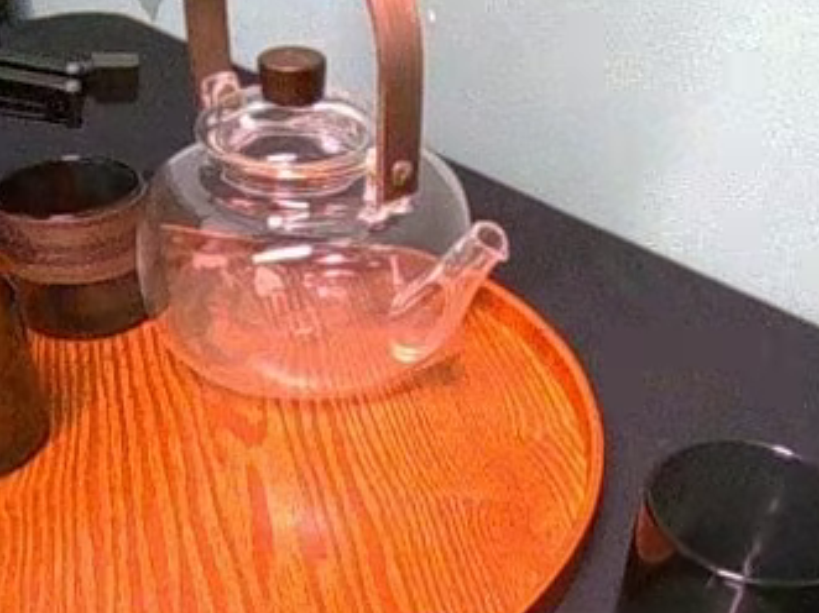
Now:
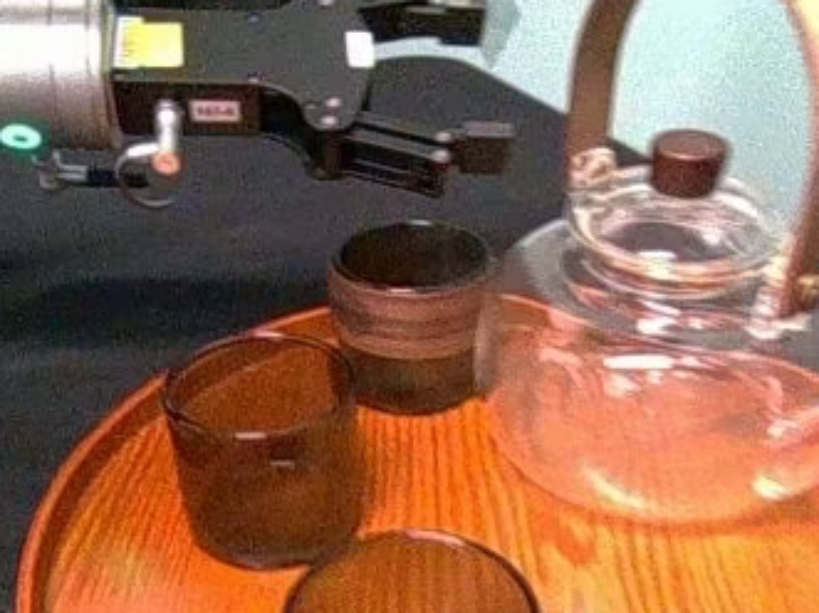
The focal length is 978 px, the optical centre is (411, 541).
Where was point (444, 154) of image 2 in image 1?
[75, 84]
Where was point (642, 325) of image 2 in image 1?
[276, 221]
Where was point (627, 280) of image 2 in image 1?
[258, 184]
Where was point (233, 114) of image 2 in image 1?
out of view
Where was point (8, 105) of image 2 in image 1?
out of view
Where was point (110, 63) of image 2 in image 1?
out of view
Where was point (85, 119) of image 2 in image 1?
out of view
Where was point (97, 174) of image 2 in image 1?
out of view
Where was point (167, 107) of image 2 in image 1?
out of view
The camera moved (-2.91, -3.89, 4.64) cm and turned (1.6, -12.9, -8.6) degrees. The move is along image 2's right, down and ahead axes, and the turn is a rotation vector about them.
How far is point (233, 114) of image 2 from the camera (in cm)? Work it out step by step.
Match in image 1: out of view, so can't triangulate
Depth by eye ~ 37.6 cm
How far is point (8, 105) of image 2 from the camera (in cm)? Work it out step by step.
Match in image 1: out of view, so can't triangulate
Depth by eye ~ 35.4 cm
